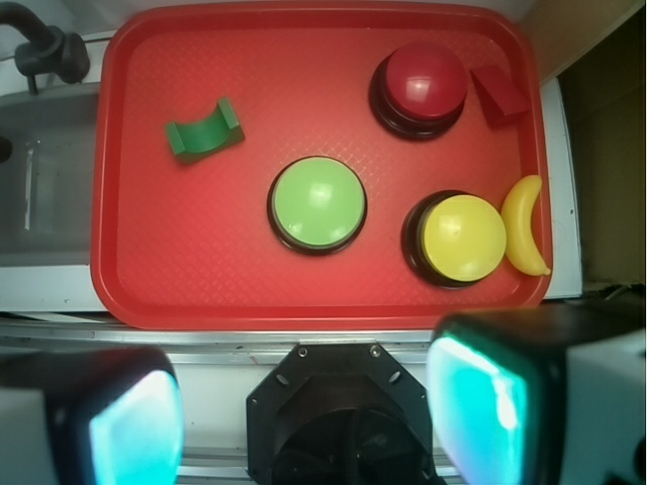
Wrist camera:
Operator: The red tray located at x=122, y=203 from the green curved block located at x=205, y=130, distance? Give it in cm.
Robot: about 10.3 cm
Operator: Find the depth of the point at x=78, y=167. Give it in cm.
Robot: about 30.6 cm
Operator: how far between the point at x=31, y=63 and the yellow button located at x=462, y=236
Give it in cm.
Robot: about 41.3 cm
Operator: How far does the green curved block located at x=205, y=130 lie from the point of view of this shot? Give it in cm.
Robot: about 30.2 cm
Operator: Need depth of the yellow button located at x=462, y=236 from the camera. Give it in cm.
Robot: about 26.9 cm
Operator: depth from camera for the red tray located at x=122, y=203
Give it in cm.
Robot: about 30.4 cm
Operator: From this vantage point, how far off is the small yellow banana located at x=527, y=224? Give it in cm.
Robot: about 28.2 cm
